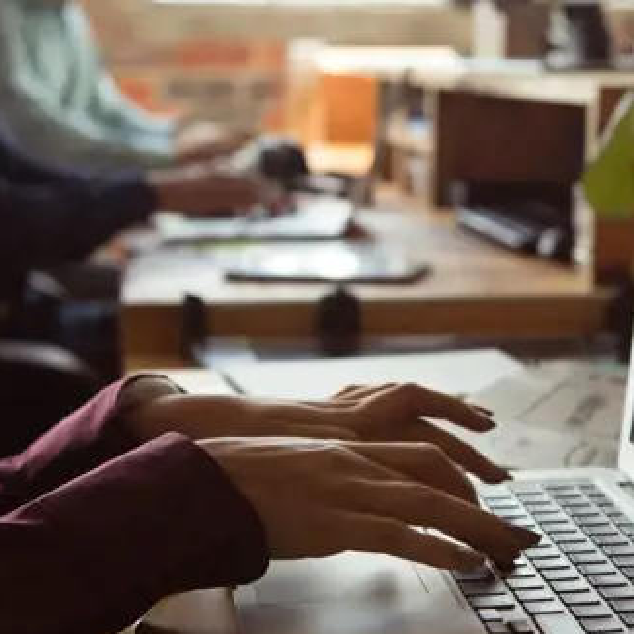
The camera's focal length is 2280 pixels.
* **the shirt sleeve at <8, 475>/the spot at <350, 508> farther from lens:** the shirt sleeve at <8, 475>
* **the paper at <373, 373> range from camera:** 55.4 inches
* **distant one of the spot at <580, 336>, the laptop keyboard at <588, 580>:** the spot at <580, 336>
